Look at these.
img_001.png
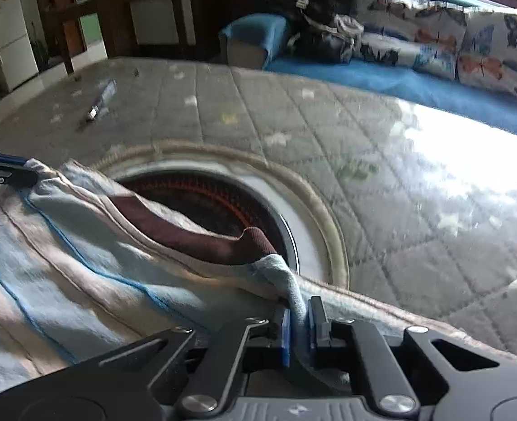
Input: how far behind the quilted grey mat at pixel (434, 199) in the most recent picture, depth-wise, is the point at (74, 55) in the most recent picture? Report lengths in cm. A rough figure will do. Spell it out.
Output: three hundred twenty-seven centimetres
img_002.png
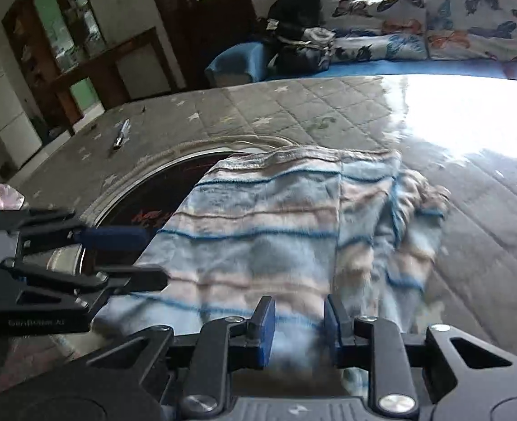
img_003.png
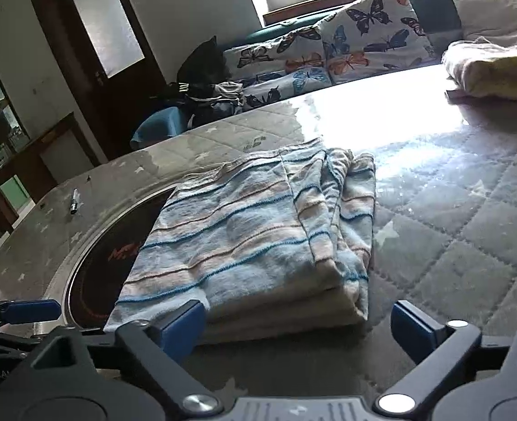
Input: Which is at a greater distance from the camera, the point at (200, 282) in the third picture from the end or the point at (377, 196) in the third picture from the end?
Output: the point at (377, 196) in the third picture from the end
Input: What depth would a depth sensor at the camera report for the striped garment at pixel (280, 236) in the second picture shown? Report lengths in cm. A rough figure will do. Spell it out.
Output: twenty-one centimetres
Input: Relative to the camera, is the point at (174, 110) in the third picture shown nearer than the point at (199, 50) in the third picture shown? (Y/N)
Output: Y
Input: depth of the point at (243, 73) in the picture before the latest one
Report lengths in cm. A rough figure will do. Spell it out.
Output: one hundred forty centimetres
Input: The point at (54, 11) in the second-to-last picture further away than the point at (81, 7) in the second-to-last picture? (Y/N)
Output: Y
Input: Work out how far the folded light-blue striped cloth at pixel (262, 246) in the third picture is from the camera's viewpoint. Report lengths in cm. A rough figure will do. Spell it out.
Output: twenty-two centimetres
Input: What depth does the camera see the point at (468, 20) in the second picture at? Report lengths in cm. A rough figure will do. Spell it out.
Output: one hundred twenty centimetres
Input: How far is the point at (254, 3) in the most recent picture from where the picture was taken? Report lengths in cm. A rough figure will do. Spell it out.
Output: one hundred eighty-two centimetres
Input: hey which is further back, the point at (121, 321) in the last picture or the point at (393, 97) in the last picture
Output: the point at (393, 97) in the last picture
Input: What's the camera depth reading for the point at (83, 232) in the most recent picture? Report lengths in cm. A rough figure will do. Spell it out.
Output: forty-six centimetres
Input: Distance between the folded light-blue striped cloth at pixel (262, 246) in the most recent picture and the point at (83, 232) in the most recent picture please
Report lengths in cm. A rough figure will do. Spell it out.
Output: thirty-six centimetres
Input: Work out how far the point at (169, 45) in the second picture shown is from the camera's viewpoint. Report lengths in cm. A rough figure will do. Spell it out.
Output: two hundred forty-eight centimetres
